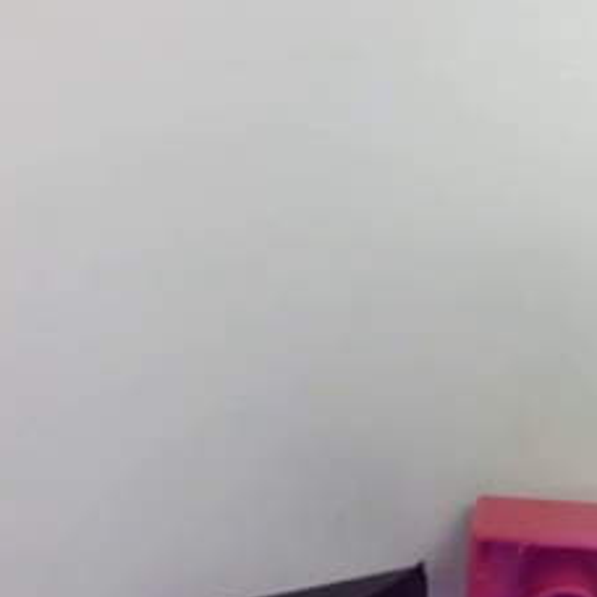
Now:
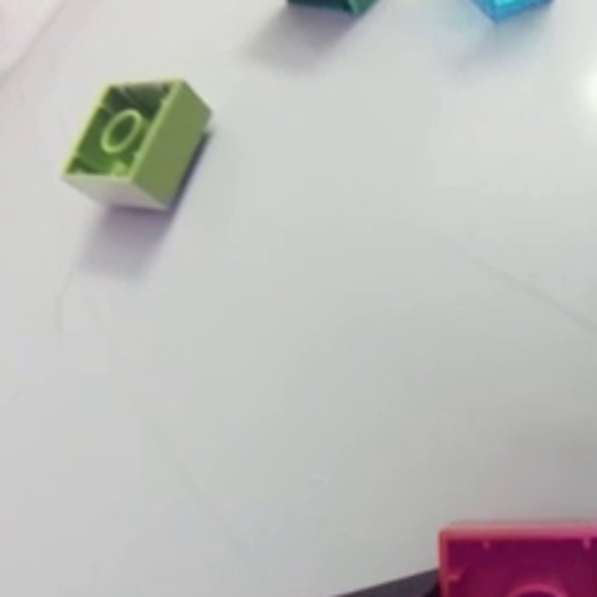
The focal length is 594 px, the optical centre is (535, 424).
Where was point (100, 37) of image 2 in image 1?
out of view
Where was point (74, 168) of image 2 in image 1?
out of view
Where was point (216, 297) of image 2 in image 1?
out of view
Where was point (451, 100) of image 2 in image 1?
out of view
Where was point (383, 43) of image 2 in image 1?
out of view
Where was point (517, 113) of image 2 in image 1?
out of view
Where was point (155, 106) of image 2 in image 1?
out of view
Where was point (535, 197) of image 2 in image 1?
out of view
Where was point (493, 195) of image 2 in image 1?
out of view
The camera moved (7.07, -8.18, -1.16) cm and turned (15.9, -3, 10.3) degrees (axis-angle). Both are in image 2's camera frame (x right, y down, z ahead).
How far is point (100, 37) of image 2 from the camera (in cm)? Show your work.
Match in image 1: out of view, so can't triangulate
Depth by eye: about 14.3 cm
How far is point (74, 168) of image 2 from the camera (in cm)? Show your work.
Match in image 1: out of view, so can't triangulate
Depth by eye: about 11.4 cm
